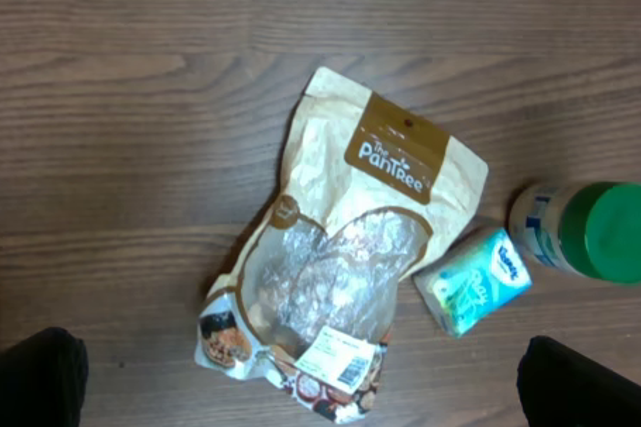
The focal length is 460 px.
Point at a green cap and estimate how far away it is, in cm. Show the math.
Position in the image: (617, 233)
Edge pixels: (614, 280), (619, 183)
Apparent size = sqrt((619 - 614)^2 + (280 - 183)^2) = 97 px
Real size ≈ 6.2 cm
Distance = focal length * real size / apparent size = 460 * 6.2 / 97 = 29.4 cm
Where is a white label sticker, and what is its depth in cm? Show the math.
Position in the image: (335, 361)
Edge pixels: (312, 345), (366, 372)
Apparent size = sqrt((366 - 312)^2 + (372 - 345)^2) = 60 px
Real size ≈ 4.2 cm
Distance = focal length * real size / apparent size = 460 * 4.2 / 60 = 32.2 cm
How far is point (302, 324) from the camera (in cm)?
30.4
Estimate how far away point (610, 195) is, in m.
0.287
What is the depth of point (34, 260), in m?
0.314
